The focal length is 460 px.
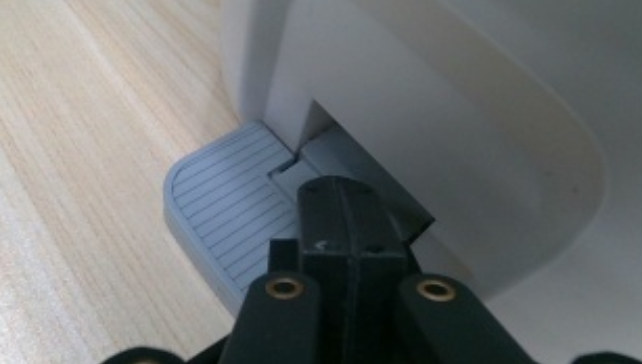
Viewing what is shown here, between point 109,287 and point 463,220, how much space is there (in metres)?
0.080

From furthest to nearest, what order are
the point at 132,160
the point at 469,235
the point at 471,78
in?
the point at 132,160
the point at 469,235
the point at 471,78

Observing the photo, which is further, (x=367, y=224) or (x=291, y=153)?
(x=291, y=153)

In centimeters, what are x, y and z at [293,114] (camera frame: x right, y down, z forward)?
(-0.7, -1.8, 11.8)

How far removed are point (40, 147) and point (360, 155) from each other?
85 mm

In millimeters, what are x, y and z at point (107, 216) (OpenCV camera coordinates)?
(-54, 9, 112)

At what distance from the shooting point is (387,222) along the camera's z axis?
83 millimetres

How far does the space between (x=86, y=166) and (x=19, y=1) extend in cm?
7.2

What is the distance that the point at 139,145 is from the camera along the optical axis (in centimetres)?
12.6

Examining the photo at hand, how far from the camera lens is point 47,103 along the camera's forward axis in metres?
0.125

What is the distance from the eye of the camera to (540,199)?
7.5cm

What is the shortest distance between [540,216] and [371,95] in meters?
0.039

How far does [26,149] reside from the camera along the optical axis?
0.116m

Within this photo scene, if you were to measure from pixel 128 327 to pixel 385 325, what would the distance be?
61 mm

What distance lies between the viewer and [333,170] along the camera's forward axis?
119mm

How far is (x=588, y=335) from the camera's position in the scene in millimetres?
79

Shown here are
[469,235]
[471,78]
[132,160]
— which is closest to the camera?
[471,78]

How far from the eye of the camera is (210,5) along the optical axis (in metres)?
0.168

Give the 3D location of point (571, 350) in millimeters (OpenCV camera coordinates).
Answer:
(42, 29, 80)

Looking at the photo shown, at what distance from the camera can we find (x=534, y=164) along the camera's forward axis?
0.237 feet

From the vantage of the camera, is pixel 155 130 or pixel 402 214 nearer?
pixel 402 214

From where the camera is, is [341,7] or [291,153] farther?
[291,153]

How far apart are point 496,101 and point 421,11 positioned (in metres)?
0.018
